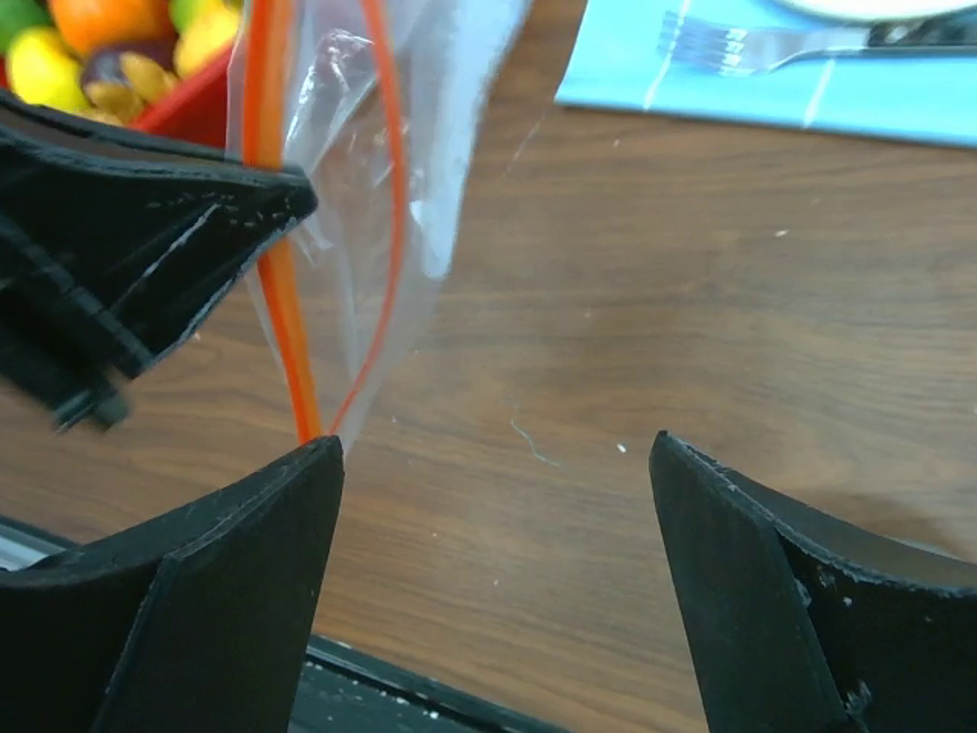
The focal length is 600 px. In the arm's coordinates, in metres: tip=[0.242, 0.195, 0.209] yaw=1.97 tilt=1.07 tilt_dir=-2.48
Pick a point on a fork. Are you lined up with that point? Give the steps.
Fork: at (724, 49)
Going straight down, the gripper lands at: (655, 452)
Gap right in the image ≈ 0.047 m
Gap up in the image ≈ 0.215 m
Image right, in the arm's axes = (cos(yaw), sin(yaw)) = (cos(1.97), sin(1.97)) = (-0.389, 0.921)
Image up, in the arm's axes = (-sin(yaw), cos(yaw)) = (-0.921, -0.389)
Move = gap right * image right + gap up * image up = 0.047 * (-0.389, 0.921) + 0.215 * (-0.921, -0.389) = (-0.216, -0.040) m
New position = tip + move = (0.242, 0.195) + (-0.216, -0.040) = (0.026, 0.155) m
Distance to move = sqrt((-0.216)^2 + (-0.040)^2) = 0.220 m
Lined up (within 0.02 m)? 0.220 >= 0.02, so no
